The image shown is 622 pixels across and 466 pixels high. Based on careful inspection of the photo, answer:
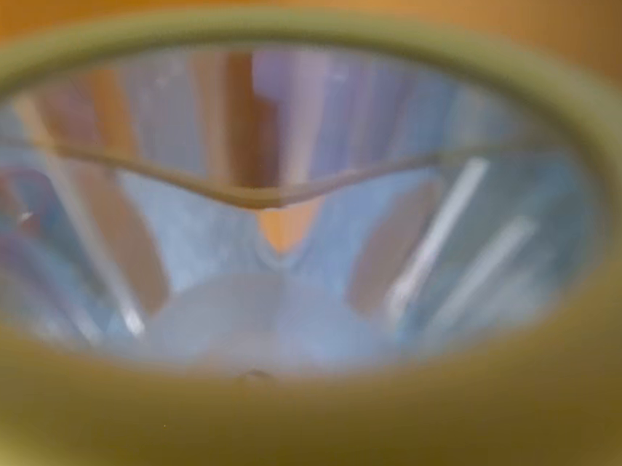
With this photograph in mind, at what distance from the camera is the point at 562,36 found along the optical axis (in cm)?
9.7

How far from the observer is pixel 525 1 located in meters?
0.10

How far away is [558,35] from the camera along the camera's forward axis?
9.7 cm

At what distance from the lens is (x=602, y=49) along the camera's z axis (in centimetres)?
9.6
